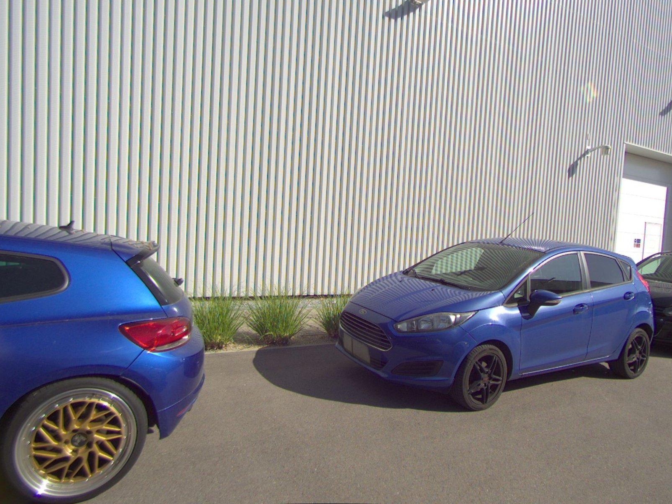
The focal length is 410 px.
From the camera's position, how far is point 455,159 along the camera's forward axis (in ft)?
31.1

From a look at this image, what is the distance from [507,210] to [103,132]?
29.1ft

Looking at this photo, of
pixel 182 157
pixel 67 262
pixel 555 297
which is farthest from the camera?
pixel 182 157

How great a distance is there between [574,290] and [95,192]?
6419mm

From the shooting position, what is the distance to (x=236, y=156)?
707 cm

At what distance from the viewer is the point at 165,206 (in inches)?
262

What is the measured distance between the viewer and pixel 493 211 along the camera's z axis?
1015cm

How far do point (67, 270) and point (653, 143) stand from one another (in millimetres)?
16418

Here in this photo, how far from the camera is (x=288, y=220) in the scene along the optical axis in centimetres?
762

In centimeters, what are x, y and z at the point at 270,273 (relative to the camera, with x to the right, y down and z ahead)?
(-120, 38, 755)

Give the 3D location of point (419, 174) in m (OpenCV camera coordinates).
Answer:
(1.82, -1.60, 9.00)

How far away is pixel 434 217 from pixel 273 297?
518cm

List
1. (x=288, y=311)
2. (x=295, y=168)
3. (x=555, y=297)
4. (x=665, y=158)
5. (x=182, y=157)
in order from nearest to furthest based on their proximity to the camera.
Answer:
1. (x=555, y=297)
2. (x=288, y=311)
3. (x=182, y=157)
4. (x=295, y=168)
5. (x=665, y=158)

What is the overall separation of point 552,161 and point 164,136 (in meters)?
9.61

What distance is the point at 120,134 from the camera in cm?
622

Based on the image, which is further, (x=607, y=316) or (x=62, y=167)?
(x=62, y=167)

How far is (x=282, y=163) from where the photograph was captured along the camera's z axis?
7.51m

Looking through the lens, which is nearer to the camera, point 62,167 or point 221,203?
point 62,167

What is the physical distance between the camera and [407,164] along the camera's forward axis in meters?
8.83

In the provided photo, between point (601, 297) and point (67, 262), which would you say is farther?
point (601, 297)

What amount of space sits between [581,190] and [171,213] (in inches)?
429

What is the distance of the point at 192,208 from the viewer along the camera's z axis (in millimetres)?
6822

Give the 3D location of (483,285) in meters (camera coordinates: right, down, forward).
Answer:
(1.33, 0.29, 3.76)
